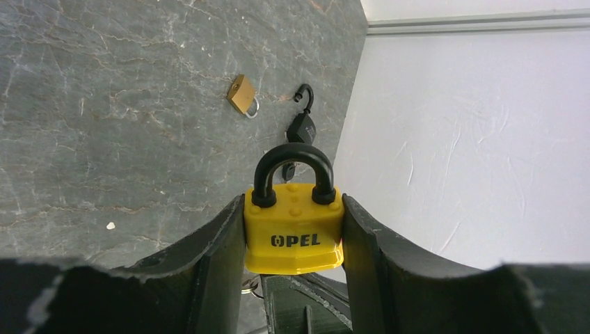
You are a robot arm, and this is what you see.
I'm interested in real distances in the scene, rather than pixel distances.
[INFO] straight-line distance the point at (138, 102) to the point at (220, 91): 10.1 cm
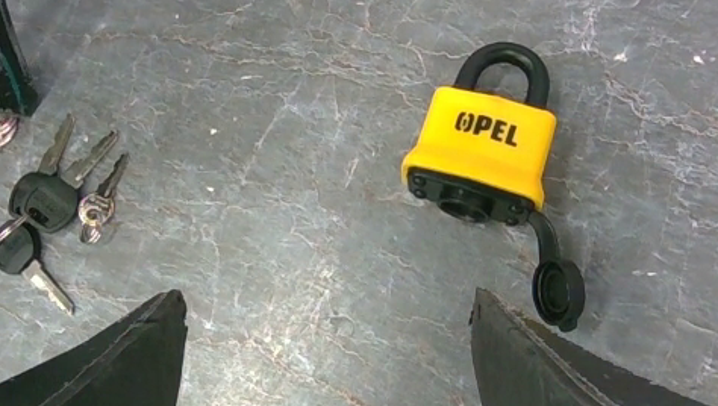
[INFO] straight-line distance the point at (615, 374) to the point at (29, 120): 29.4 cm
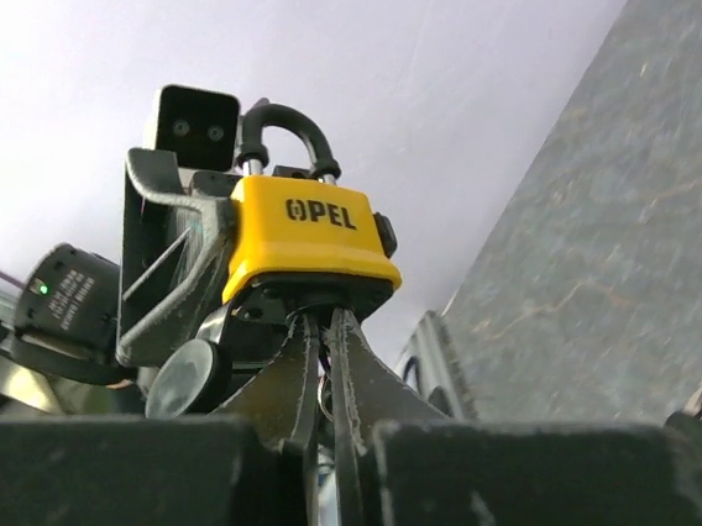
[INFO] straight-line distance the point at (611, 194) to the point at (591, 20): 36.9 cm
